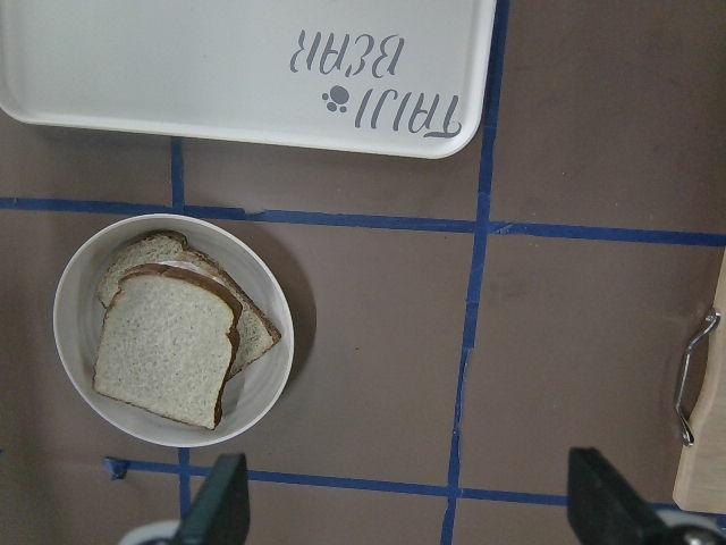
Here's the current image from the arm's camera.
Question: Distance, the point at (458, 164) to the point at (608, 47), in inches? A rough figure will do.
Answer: 5 inches.

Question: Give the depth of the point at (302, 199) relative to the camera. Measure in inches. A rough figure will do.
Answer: 17 inches.

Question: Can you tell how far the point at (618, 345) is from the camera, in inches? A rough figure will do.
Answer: 17 inches.

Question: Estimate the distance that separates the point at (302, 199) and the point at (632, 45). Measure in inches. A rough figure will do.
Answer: 11 inches.

